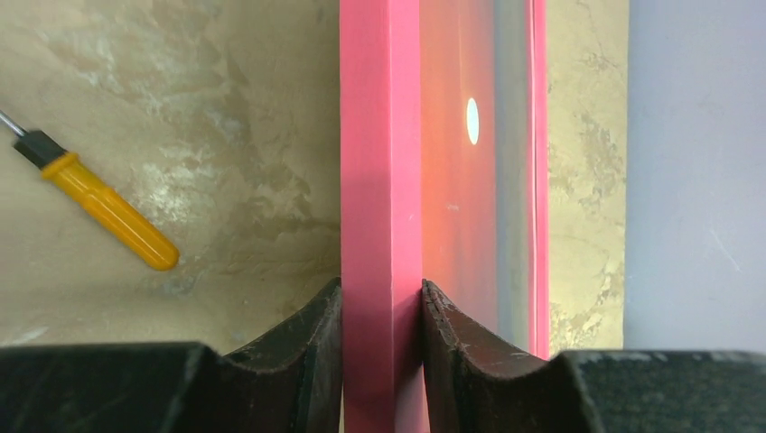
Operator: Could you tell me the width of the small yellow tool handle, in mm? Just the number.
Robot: 16
